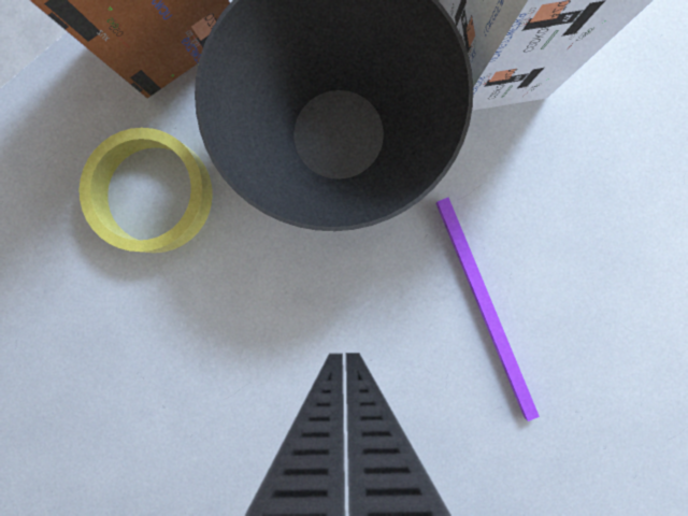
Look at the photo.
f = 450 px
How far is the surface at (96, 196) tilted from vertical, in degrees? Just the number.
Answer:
1
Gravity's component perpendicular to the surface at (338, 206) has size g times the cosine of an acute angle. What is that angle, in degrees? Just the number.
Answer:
61
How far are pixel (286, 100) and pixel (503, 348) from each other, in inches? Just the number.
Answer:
10
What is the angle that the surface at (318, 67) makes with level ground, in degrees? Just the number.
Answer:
58
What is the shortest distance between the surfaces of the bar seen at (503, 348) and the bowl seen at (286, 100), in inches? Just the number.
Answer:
2
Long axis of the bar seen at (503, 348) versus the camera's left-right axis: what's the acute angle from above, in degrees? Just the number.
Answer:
68
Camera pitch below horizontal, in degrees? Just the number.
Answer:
87
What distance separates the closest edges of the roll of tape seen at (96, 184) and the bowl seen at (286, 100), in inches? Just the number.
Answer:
2
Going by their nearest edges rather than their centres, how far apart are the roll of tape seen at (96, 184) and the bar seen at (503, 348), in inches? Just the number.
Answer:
7
